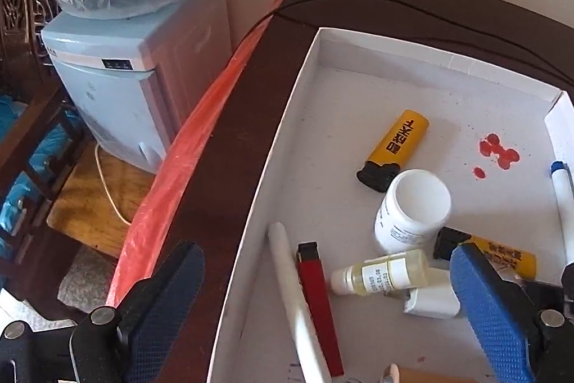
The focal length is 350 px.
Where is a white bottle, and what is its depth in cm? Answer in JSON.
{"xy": [413, 207], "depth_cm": 16.8}
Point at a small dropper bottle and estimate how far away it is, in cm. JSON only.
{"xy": [381, 271], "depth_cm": 17.3}
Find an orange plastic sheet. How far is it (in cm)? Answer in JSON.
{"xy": [179, 174], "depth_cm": 25.2}
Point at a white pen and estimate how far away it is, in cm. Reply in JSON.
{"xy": [311, 359], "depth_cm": 14.5}
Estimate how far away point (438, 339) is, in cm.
18.1
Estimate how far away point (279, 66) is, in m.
0.31
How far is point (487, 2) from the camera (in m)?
0.44
